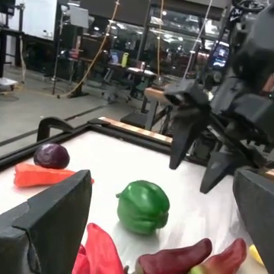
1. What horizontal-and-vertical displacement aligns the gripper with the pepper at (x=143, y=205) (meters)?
I'd say 0.006 m left and 0.169 m down.
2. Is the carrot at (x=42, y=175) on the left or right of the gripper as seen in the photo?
I'm going with left.
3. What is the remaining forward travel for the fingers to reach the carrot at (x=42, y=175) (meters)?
About 0.301 m, forward only.
